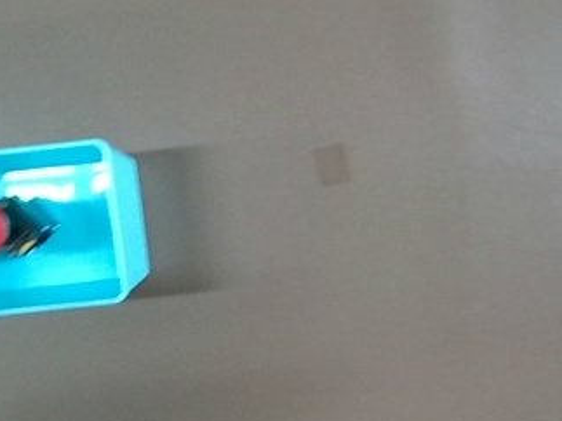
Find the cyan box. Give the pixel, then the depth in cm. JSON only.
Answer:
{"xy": [131, 230], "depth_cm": 49.8}

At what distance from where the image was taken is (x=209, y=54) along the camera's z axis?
52.3 cm

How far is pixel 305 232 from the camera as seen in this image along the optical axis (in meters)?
0.521

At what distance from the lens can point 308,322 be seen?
0.524 m

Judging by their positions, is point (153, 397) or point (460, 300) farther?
point (153, 397)

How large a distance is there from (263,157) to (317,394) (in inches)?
7.43

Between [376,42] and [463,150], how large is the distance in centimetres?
10.4

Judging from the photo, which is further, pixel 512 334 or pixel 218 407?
pixel 218 407

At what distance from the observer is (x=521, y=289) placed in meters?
0.501

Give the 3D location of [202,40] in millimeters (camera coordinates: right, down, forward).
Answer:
(-56, -126, 523)

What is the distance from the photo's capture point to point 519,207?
0.498 meters

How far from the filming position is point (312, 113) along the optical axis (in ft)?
1.689

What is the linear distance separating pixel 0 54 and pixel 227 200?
0.199m

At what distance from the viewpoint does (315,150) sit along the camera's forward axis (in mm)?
516

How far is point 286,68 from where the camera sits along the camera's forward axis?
0.516 metres

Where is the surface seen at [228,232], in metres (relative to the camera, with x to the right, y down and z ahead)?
(-0.038, 0.017, 0.529)

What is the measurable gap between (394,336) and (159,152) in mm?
228
